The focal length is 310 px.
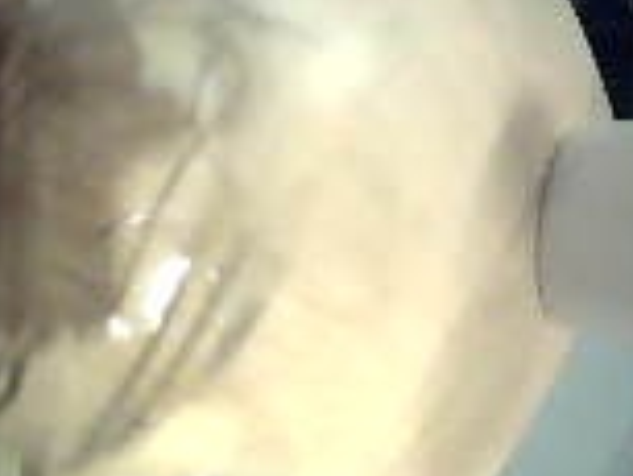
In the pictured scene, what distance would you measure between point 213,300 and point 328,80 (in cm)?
8.7

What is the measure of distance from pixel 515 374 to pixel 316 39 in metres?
0.245

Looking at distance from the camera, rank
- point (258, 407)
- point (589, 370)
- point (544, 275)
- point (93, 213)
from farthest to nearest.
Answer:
point (589, 370) → point (544, 275) → point (258, 407) → point (93, 213)

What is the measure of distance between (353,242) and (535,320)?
0.569 ft

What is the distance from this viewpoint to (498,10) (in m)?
0.137

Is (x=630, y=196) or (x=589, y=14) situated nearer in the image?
(x=630, y=196)

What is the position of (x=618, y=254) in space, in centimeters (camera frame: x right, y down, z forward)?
(16.1, 0.6, 11.9)

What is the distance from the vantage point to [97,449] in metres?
0.088

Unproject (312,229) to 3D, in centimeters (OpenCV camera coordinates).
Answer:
(-0.2, -0.3, 11.2)

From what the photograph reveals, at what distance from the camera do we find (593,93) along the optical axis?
0.647ft

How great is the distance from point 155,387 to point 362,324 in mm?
83

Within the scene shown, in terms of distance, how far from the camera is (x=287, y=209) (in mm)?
108

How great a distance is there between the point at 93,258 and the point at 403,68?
5.24 inches

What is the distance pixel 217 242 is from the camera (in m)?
0.100

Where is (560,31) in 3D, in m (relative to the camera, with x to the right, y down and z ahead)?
(0.181, -0.165, 0.167)

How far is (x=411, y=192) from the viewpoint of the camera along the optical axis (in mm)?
128

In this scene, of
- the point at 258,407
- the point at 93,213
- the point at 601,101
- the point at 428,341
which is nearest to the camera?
the point at 93,213

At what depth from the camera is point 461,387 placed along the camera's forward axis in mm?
163

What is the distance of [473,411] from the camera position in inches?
6.83

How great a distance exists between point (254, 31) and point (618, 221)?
194 mm

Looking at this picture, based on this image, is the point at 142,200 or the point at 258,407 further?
the point at 258,407

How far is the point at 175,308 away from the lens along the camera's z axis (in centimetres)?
9.7

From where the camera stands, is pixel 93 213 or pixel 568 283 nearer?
pixel 93 213
